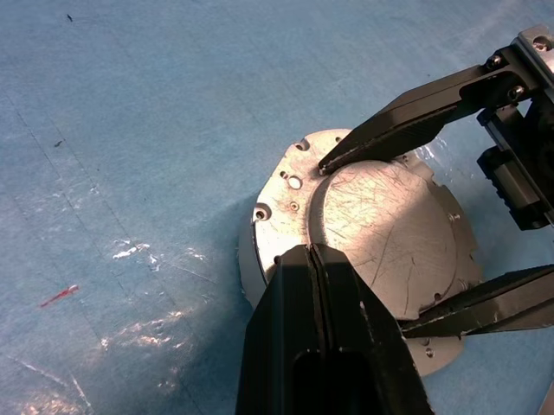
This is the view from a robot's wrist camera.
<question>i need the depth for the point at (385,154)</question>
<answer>Approximately 13.3 cm.</answer>
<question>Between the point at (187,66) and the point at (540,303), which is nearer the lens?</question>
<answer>The point at (540,303).</answer>
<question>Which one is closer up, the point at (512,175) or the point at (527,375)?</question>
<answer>The point at (512,175).</answer>
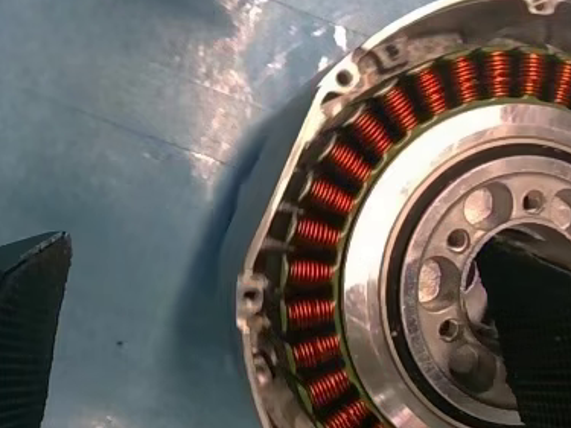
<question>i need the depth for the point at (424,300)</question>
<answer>Approximately 11.2 cm.</answer>
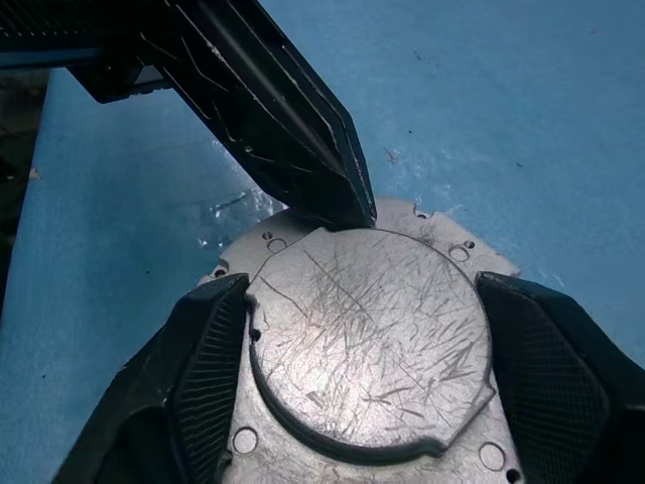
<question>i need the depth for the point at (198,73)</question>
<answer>Approximately 9.2 cm.</answer>
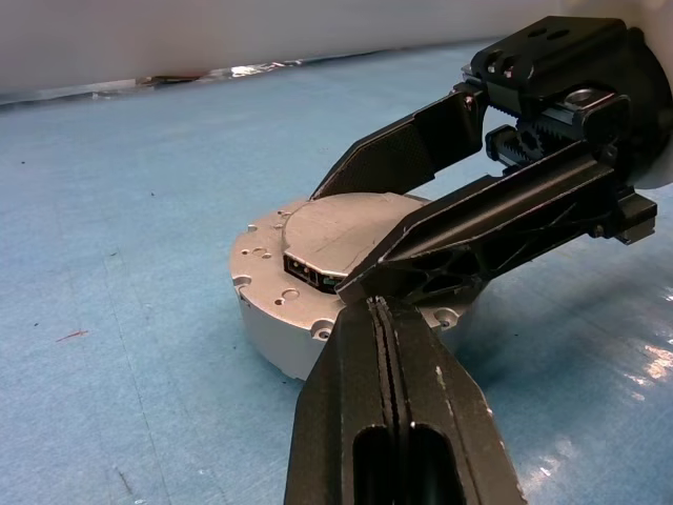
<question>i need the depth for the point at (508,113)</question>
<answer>Approximately 13.0 cm.</answer>
